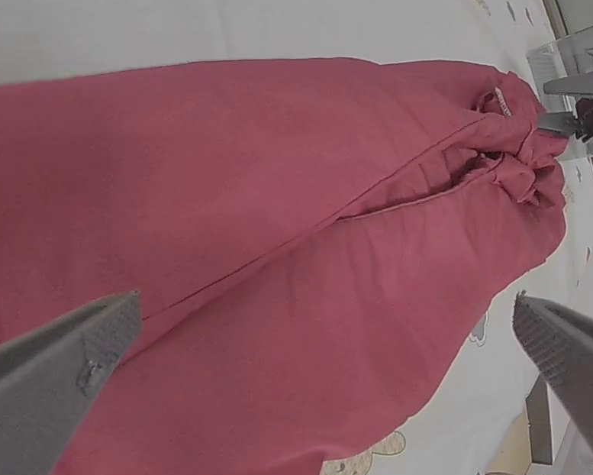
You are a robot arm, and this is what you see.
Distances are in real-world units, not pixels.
What distance separates the point at (378, 24) from the point at (353, 432)?
=> Around 0.276 m.
What distance is the point at (239, 289) from the camera at?
=> That's 0.170 m.
Any idea how far the point at (85, 325) is from the point at (239, 289)?
=> Just about 0.089 m.
How far from the camera would you say the point at (85, 325) is?
=> It's about 0.084 m away.
What's the distance to the point at (555, 66) from the camera position?
=> 0.556 m.
How distant is the point at (220, 182) from the point at (362, 224)?
=> Close to 0.090 m.
Who's farther from the camera here, the point at (353, 432) or the point at (378, 24)?
=> I'd go with the point at (378, 24).
